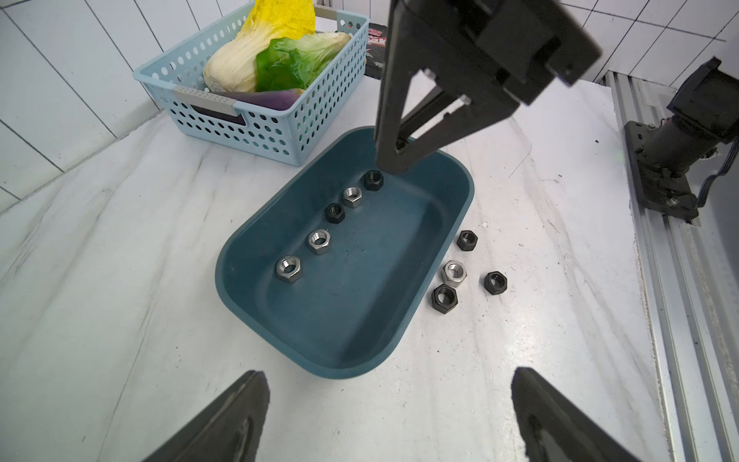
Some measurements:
Query: Along the hand's own axes, what displacement gets it to the light blue perforated basket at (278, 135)? Tell me briefly.
Result: 4.7 in left, 1.7 in up and 10.4 in forward.
Query: Is the black nut at (445, 300) leftward or rightward of the gripper? Answer in a sentence.
Result: That's right.
Query: Tell me how much farther the gripper must advance to line up with the black nut at (445, 300). Tell me briefly.
Result: Something like 5.7 in.
